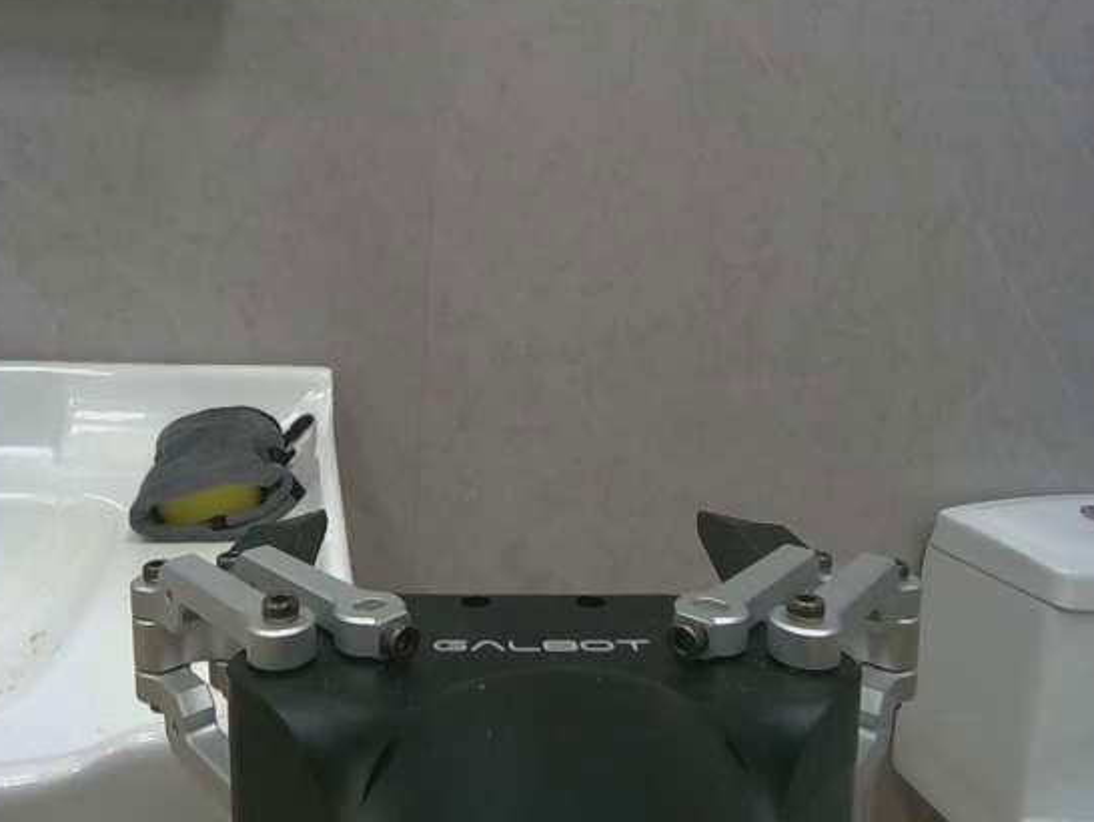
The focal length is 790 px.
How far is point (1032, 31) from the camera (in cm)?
81.9
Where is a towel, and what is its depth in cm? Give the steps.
Pixel: (209, 472)
Endpoints: (150, 468), (305, 485)
Span in the image = sqrt((305 - 150)**2 + (485 - 468)**2) = 156 px
True span ~ 10.2 cm
Distance = focal length * true span / span in the image = 790 * 10.2 / 156 = 51.7 cm
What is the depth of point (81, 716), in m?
0.29
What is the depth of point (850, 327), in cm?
83.5
